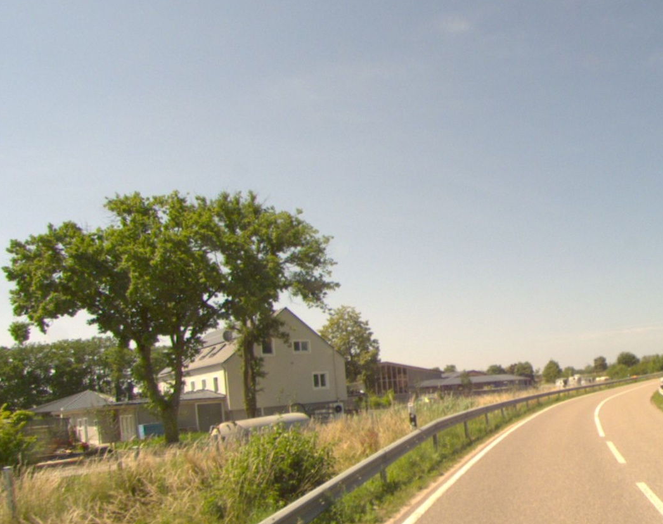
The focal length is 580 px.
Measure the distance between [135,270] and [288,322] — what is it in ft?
68.3

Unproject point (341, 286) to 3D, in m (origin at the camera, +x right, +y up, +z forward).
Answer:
(1.04, -1.78, 45.37)

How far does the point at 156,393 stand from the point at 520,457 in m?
31.1

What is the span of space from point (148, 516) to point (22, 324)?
92.1 feet

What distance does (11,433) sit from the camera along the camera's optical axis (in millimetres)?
24366

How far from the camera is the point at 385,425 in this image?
20.7 metres

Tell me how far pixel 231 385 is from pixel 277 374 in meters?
3.99

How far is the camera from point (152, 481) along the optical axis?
1193 centimetres

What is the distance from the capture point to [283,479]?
964cm

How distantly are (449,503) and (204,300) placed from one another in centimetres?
3264

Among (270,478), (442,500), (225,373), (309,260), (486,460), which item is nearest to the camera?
(442,500)

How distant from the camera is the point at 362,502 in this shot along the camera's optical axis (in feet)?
27.5

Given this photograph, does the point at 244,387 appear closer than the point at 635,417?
No

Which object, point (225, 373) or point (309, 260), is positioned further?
point (225, 373)

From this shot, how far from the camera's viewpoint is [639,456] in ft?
34.7

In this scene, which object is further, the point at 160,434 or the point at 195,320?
the point at 160,434

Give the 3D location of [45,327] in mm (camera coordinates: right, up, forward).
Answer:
(-13986, -3852, 36074)

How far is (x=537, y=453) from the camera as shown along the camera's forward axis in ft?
39.4

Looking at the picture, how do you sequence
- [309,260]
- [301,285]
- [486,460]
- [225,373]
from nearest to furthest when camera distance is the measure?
[486,460]
[301,285]
[309,260]
[225,373]

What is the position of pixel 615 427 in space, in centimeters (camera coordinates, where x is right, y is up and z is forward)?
(941, -533, 1736)

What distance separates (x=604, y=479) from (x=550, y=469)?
59.0 inches

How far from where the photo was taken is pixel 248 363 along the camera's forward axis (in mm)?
44791

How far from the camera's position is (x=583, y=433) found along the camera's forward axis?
51.9ft
